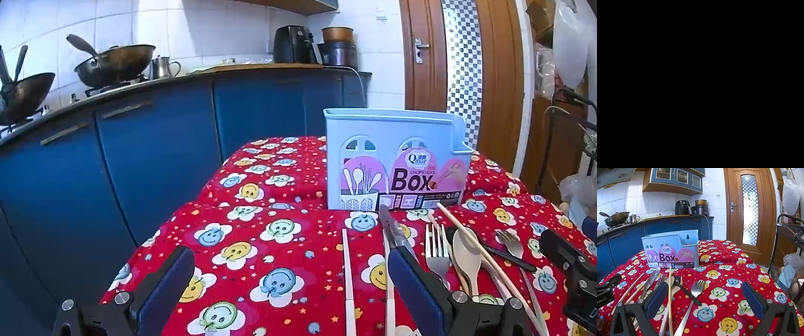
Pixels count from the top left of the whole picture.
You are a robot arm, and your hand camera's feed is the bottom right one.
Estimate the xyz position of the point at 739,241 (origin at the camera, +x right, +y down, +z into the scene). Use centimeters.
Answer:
(67.2, -19.1, 143.8)

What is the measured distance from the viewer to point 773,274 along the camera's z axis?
269 millimetres

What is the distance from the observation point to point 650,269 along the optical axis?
26.2cm

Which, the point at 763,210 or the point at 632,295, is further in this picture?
the point at 763,210

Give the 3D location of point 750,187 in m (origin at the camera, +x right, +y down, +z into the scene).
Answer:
(0.796, -1.088, 0.991)

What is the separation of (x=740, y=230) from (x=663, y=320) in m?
1.542

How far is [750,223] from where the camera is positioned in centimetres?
123.4

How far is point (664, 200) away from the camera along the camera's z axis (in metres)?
1.239

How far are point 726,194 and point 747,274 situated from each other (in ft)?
5.089

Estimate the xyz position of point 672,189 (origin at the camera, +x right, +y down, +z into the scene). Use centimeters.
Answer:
(-46.4, -103.2, 113.6)

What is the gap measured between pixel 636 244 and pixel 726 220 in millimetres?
1399

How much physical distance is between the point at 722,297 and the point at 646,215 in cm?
140.5

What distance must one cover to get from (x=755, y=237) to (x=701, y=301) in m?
1.470

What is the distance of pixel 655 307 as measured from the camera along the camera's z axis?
6.5cm

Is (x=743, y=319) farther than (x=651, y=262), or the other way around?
(x=651, y=262)

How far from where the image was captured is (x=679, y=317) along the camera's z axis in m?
0.112

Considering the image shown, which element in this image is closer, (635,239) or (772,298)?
(772,298)

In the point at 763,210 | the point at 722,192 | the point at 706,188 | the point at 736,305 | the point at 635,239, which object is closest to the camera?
the point at 736,305

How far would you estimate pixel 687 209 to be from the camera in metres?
1.261

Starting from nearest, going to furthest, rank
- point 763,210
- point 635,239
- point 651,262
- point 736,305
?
point 736,305 < point 651,262 < point 635,239 < point 763,210

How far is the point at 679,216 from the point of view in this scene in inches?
37.96

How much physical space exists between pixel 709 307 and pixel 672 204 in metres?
1.660

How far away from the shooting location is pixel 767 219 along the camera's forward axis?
3.361 ft
